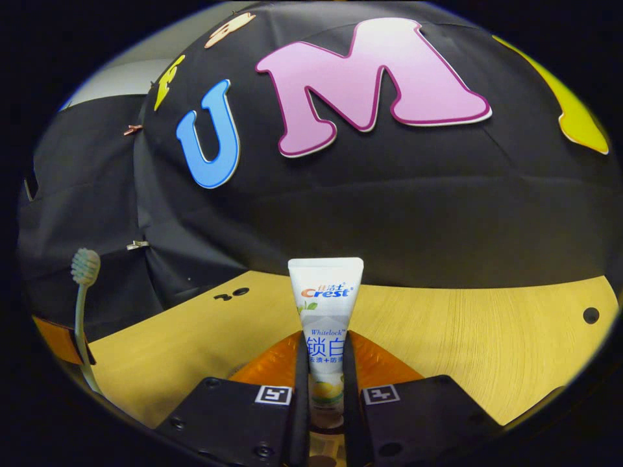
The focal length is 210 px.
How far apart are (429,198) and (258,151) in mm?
336

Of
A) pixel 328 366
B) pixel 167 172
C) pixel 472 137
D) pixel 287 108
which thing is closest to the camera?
pixel 328 366

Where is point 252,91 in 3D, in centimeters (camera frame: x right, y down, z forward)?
(-12.8, -33.8, 33.1)

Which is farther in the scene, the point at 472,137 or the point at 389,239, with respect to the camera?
the point at 389,239

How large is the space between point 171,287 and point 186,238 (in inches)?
11.21

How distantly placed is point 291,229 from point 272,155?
18.3 cm

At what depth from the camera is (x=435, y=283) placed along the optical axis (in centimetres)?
32.2

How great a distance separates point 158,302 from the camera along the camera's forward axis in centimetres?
74.7

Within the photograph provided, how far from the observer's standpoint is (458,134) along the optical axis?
0.653ft

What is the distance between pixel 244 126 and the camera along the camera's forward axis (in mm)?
381

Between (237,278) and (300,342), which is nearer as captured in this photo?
(300,342)

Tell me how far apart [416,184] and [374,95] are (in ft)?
0.543

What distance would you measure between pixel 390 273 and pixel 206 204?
0.574 metres

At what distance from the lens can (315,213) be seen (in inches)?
15.57

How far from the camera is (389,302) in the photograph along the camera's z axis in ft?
1.137

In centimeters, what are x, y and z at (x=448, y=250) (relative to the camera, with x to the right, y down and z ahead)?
(21.8, 2.9, 28.3)

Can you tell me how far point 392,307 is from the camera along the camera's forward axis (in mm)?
328

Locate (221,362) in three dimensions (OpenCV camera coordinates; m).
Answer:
(-0.154, 0.241, 0.262)

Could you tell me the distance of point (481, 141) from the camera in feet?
0.598

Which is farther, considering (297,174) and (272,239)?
(272,239)

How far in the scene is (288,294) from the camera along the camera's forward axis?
493 mm

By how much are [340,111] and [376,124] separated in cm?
6.3

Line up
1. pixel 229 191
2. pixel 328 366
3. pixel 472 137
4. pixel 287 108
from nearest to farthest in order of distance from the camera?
1. pixel 328 366
2. pixel 472 137
3. pixel 287 108
4. pixel 229 191
